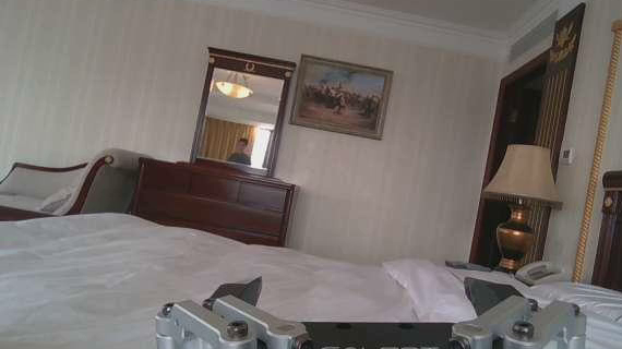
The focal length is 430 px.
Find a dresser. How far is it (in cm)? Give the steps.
Position in the image: (216, 200)
Endpoints: (137, 181), (290, 216)
Span in the image = √((290 - 137)² + (216 - 181)²) = 157 px
True span ≈ 115.2 cm
Depth = focal length × true span / span in the image = 430 × 115.2 / 157 = 315.5 cm
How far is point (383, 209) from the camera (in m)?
3.694
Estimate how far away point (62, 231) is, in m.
1.189
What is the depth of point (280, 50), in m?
3.669
